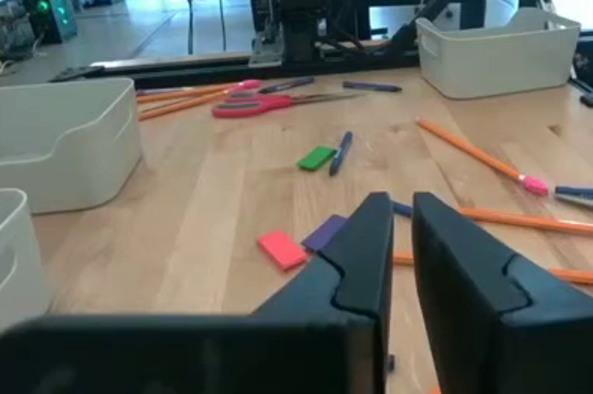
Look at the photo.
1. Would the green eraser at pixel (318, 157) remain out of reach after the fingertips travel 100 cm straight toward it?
no
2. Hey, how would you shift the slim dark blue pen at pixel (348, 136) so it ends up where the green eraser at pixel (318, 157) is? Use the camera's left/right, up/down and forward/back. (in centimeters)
left: 3.0, then down: 2.1, then back: 4.4
